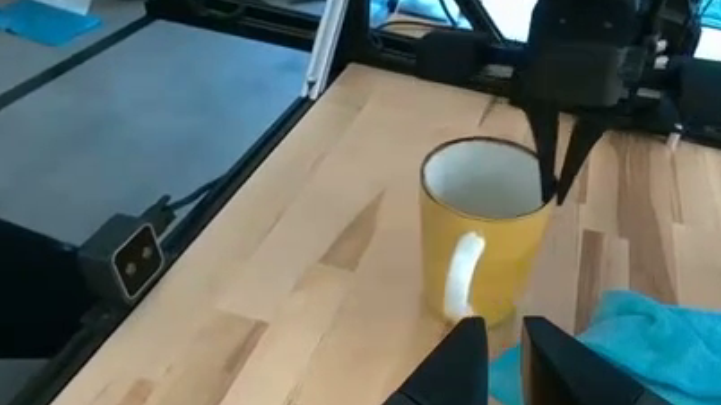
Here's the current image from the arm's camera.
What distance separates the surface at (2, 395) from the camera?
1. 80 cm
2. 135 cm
2
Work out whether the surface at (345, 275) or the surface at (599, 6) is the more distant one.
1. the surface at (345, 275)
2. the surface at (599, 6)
1
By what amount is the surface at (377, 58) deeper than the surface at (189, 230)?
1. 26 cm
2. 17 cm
1
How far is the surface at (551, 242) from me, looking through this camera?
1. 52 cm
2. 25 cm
1
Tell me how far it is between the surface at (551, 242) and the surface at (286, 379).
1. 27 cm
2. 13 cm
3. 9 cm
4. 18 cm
1
